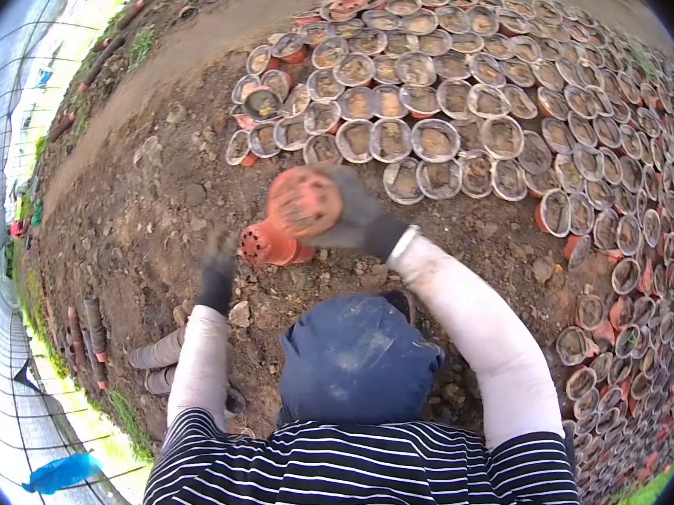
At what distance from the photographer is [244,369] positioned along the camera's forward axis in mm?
779

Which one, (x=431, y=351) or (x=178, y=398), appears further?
(x=178, y=398)

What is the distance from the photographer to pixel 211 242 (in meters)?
0.44

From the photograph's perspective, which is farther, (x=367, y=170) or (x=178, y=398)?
(x=367, y=170)

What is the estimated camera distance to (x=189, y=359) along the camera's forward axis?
31.8cm

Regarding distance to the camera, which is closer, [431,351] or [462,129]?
[431,351]

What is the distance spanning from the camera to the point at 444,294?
0.27 meters

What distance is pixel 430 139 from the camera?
0.52 meters

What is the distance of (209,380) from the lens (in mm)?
321

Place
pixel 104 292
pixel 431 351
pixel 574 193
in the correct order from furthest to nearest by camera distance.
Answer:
1. pixel 104 292
2. pixel 574 193
3. pixel 431 351

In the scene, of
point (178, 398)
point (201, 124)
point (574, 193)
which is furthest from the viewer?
point (201, 124)

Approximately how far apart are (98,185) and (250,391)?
1.38 metres

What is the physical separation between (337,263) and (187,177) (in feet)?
1.82

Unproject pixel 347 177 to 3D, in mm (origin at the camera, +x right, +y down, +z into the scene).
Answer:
(13, -91, 311)

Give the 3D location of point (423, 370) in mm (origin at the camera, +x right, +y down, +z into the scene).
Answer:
(87, 117, 234)

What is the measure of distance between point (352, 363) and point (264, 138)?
0.61 metres

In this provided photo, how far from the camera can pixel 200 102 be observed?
70.4 centimetres

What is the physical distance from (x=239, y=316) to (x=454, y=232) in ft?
1.99

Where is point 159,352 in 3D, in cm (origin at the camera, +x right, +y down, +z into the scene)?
(-68.5, 38.2, 79.5)

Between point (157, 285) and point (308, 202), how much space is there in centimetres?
89.1

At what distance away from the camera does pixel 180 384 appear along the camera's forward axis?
0.29 metres

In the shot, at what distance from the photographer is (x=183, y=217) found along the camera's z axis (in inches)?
30.34

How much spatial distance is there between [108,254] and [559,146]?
5.676 feet
